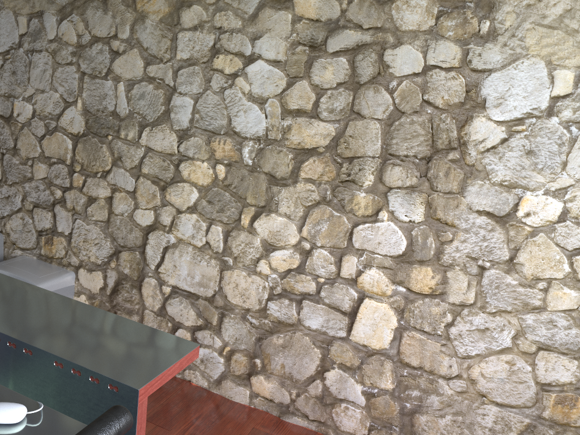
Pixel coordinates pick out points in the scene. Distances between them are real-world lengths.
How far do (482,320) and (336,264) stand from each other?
0.59 m

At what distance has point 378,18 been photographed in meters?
1.98

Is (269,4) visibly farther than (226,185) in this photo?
No

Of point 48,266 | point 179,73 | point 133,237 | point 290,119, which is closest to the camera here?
point 290,119

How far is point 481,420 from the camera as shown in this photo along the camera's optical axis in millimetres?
2132

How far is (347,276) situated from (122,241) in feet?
3.83

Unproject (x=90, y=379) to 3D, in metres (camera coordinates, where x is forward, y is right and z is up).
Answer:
(1.42, -0.51, -0.41)

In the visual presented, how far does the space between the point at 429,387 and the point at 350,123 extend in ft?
3.57

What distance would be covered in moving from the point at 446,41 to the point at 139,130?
4.69 ft

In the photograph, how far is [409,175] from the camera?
2047 millimetres

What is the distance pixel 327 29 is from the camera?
207 cm

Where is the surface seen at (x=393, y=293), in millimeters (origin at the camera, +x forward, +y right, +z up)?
(2173, 410, -300)

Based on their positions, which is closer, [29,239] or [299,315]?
[299,315]

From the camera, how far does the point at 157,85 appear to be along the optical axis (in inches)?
96.0

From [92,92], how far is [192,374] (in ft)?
4.75

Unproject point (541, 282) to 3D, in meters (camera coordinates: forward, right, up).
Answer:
(1.94, 0.89, -0.23)

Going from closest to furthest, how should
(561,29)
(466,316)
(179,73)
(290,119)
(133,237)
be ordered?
(561,29), (466,316), (290,119), (179,73), (133,237)

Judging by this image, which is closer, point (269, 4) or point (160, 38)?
point (269, 4)

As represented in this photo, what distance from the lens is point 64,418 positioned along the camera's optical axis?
1222mm

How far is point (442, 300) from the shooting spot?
6.89 ft

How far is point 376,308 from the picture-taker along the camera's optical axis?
2.21 meters

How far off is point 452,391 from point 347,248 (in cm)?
68

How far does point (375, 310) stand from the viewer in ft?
7.26
